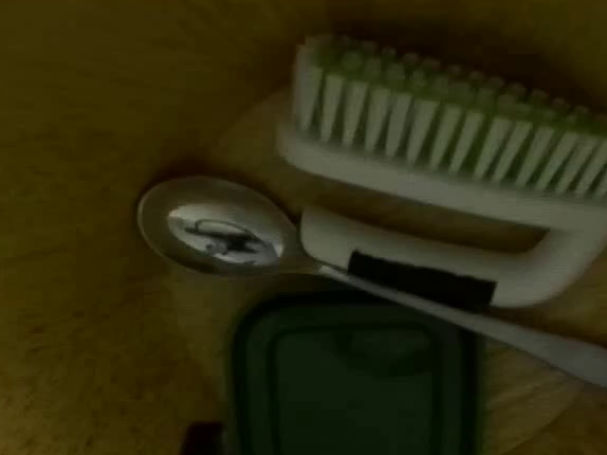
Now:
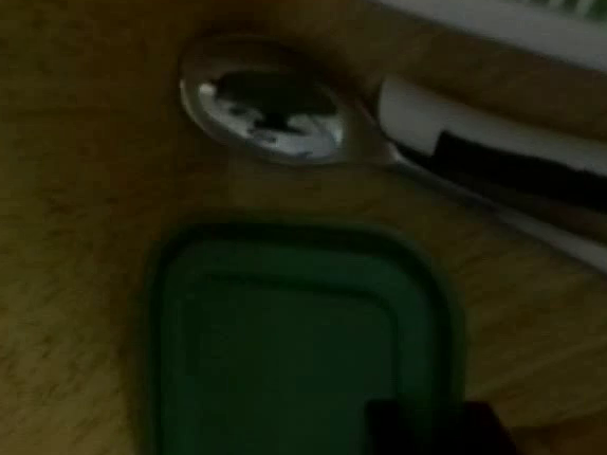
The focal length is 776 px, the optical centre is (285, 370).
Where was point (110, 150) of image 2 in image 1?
[77, 275]
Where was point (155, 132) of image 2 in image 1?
[112, 254]
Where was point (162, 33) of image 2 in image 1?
[119, 177]
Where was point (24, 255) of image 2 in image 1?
[11, 375]
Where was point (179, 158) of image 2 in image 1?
[130, 270]
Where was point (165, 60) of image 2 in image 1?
[121, 197]
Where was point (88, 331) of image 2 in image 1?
[63, 430]
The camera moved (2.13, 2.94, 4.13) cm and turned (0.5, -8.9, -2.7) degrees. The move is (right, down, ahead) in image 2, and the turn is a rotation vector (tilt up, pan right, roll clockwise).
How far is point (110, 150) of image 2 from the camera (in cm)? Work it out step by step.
Same point in image 1: (77, 275)
Lens distortion: small
Corrected for the turn = (77, 275) rotated by (-0.5, 8.9, 2.7) degrees = (206, 278)
Shift in y = 278 - 150 = 128 px
Pixels from centre = 278 - 370 = -92 px
Depth = (focal length · move down - pixels from centre · move ahead) / shift = (776 · 2.94 - (-92) · 4.13) / 128 = (2281.44 - (-379.96)) / 128 = 2661.4 / 128 = 20.8 cm
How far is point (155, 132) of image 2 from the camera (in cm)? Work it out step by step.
Same point in image 1: (112, 254)
Lens distortion: small
Corrected for the turn = (112, 254) rotated by (-0.5, 8.9, 2.7) degrees = (241, 258)
Shift in y = 258 - 132 = 126 px
Pixels from centre = 258 - 370 = -112 px
Depth = (focal length · move down - pixels from centre · move ahead) / shift = (776 · 2.94 - (-112) · 4.13) / 126 = (2281.44 - (-462.56)) / 126 = 2744 / 126 = 21.8 cm
